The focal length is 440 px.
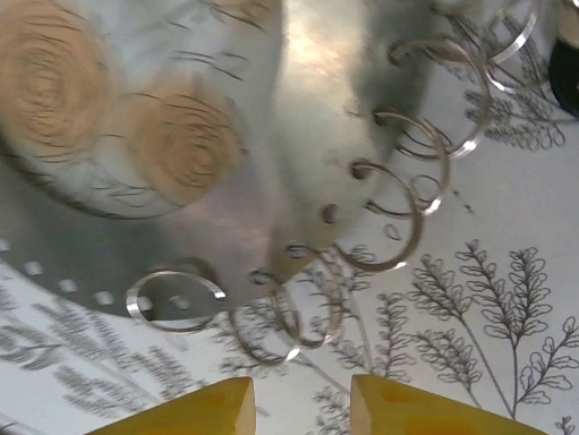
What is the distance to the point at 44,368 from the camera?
5.25 inches

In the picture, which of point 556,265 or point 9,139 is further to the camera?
point 9,139

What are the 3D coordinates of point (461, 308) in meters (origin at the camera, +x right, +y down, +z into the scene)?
(0.038, 0.020, 0.096)

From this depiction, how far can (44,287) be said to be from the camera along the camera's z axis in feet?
0.414

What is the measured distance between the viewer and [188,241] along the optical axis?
0.110 m

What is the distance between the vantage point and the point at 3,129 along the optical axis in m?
0.118

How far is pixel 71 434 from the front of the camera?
5.37 inches

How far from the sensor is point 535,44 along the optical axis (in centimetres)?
8.2

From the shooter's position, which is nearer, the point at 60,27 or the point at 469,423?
the point at 469,423

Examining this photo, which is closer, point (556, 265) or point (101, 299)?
point (556, 265)

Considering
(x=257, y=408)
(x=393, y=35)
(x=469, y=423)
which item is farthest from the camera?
(x=257, y=408)

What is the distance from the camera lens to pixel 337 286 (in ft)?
0.337

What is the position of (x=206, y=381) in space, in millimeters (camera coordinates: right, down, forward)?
(-22, 44, 118)

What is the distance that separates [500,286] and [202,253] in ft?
0.227

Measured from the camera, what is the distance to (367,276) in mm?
100

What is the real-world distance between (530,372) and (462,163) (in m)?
0.049

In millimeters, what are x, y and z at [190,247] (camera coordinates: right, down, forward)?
(-25, 8, 111)

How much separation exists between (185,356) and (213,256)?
0.100 ft

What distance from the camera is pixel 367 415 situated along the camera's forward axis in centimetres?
7.3

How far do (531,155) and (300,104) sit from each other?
48 mm

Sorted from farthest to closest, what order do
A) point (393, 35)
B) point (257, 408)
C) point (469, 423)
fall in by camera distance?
point (257, 408)
point (393, 35)
point (469, 423)

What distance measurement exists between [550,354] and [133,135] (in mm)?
108

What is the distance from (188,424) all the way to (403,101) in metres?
0.072
